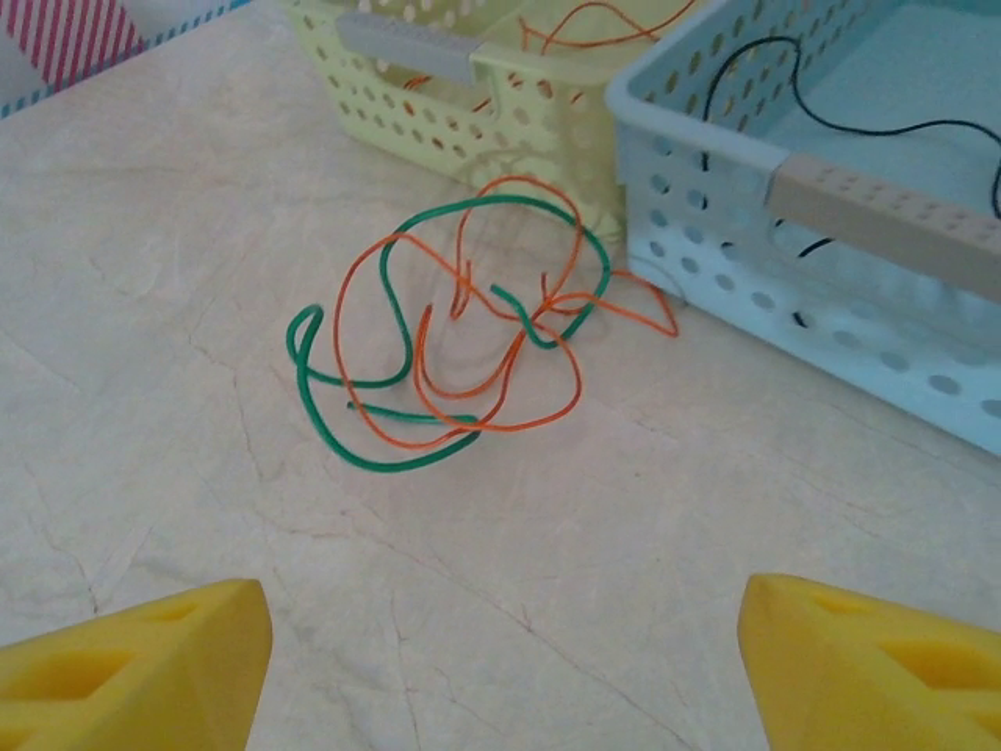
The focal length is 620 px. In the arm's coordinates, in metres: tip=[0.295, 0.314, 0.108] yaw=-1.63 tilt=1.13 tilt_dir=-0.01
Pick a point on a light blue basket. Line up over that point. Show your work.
Light blue basket: at (735, 191)
Going straight down, the gripper lands at: (544, 722)
Gap right in the picture ≈ 0.069 m
Gap up in the picture ≈ 0.124 m
Picture right, in the arm's axes = (cos(yaw), sin(yaw)) = (cos(-1.63), sin(-1.63)) = (-0.059, -0.998)
Picture up, in the arm's axes = (-sin(yaw), cos(yaw)) = (0.998, -0.059)
Move = gap right × picture right + gap up × picture up = 0.069 × (-0.059, -0.998) + 0.124 × (0.998, -0.059) = (0.120, -0.076) m
Target = tip + move = (0.295, 0.314) + (0.120, -0.076) = (0.415, 0.238) m
Distance to move = √(0.120² + (-0.076)²) = 0.142 m
Lined up already (within 0.02 m)? 0.142 ≥ 0.02, so no
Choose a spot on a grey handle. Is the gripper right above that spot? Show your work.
Grey handle: at (429, 50)
Going straight down, the gripper lands at: (544, 722)
Gap right in the picture ≈ -0.026 m
Gap up in the picture ≈ 0.217 m
Picture right, in the arm's axes = (cos(yaw), sin(yaw)) = (cos(-1.63), sin(-1.63)) = (-0.059, -0.998)
Picture up, in the arm's axes = (-sin(yaw), cos(yaw)) = (0.998, -0.059)
Move = gap right × picture right + gap up × picture up = -0.026 × (-0.059, -0.998) + 0.217 × (0.998, -0.059) = (0.218, 0.013) m
Target = tip + move = (0.295, 0.314) + (0.218, 0.013) = (0.513, 0.327) m
Distance to move = √(0.218² + 0.013²) = 0.218 m
Lined up (within 0.02 m)? 0.218 ≥ 0.02, so no
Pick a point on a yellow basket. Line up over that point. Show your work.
Yellow basket: at (466, 97)
Going straight down, the gripper lands at: (544, 722)
Gap right in the picture ≈ -0.016 m
Gap up in the picture ≈ 0.228 m
Picture right, in the arm's axes = (cos(yaw), sin(yaw)) = (cos(-1.63), sin(-1.63)) = (-0.059, -0.998)
Picture up, in the arm's axes = (-sin(yaw), cos(yaw)) = (0.998, -0.059)
Move = gap right × picture right + gap up × picture up = -0.016 × (-0.059, -0.998) + 0.228 × (0.998, -0.059) = (0.228, 0.003) m
Target = tip + move = (0.295, 0.314) + (0.228, 0.003) = (0.523, 0.317) m
Distance to move = √(0.228² + 0.003²) = 0.228 m
Lined up already (within 0.02 m)? 0.228 ≥ 0.02, so no
